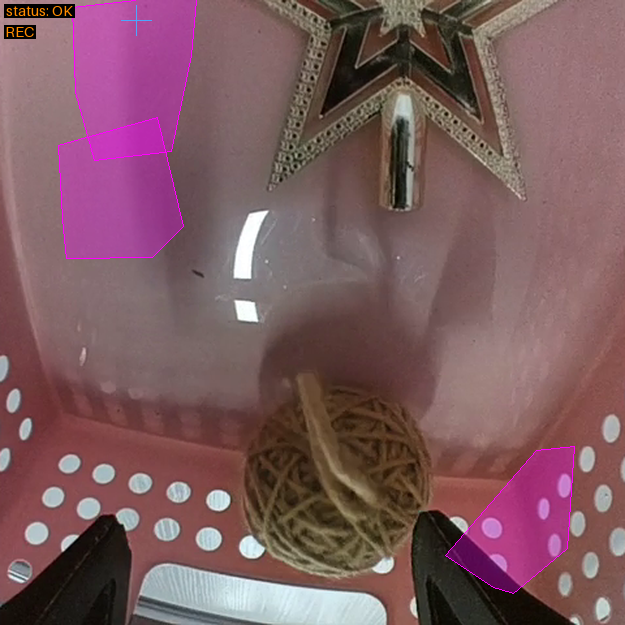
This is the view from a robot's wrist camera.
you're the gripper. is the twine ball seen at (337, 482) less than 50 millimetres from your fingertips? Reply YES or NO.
YES
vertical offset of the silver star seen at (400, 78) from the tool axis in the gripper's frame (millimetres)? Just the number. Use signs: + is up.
+95
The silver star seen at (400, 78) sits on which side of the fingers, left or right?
right
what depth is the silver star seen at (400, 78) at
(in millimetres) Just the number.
83
